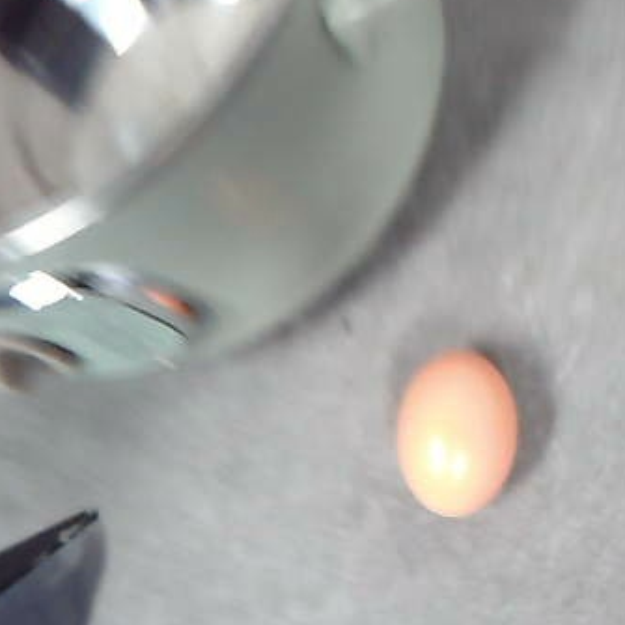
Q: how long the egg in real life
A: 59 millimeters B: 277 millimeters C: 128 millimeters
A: A
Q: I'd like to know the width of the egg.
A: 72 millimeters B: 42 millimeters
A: B
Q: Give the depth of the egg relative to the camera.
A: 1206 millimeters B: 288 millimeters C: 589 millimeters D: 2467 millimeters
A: B
